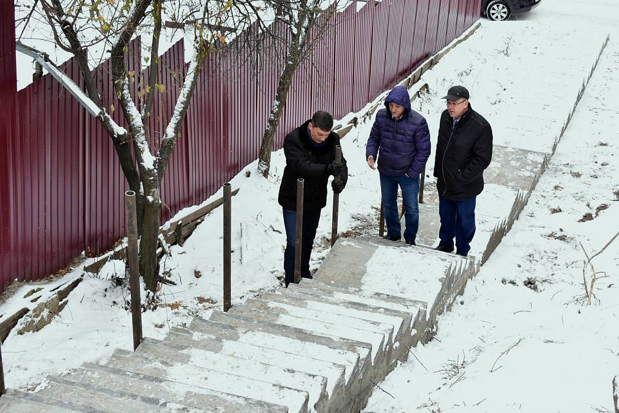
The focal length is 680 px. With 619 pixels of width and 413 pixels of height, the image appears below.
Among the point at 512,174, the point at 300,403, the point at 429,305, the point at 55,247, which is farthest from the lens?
the point at 512,174

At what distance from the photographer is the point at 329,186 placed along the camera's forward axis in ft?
28.1

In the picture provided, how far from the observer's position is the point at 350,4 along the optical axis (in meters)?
10.1

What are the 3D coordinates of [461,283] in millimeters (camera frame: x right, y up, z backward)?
(1288, -654, -5746)

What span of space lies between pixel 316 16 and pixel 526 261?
146 inches

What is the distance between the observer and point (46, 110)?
5527 millimetres

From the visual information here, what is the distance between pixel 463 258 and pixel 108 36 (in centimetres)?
340

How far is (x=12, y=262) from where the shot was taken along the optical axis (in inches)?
218

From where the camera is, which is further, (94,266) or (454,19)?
(454,19)

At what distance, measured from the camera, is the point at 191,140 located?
7445 millimetres

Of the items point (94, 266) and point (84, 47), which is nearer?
point (84, 47)

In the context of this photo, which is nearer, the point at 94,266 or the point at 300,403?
the point at 300,403

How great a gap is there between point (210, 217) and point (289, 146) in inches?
103

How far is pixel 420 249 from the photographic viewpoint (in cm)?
616

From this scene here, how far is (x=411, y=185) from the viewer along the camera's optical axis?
6172mm

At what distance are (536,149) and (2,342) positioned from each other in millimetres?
6976

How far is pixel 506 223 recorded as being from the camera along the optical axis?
7117 mm

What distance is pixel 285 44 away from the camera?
27.6 ft

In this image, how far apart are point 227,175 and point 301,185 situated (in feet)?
10.5

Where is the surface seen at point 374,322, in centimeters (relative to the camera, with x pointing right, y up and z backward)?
(42, -74, -436)

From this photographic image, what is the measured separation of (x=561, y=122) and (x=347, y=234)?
460 cm

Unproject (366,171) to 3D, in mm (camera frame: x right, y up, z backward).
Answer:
(787, 489, -9383)

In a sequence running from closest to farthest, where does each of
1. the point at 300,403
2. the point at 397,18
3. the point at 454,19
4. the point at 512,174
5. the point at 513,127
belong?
the point at 300,403, the point at 512,174, the point at 513,127, the point at 397,18, the point at 454,19
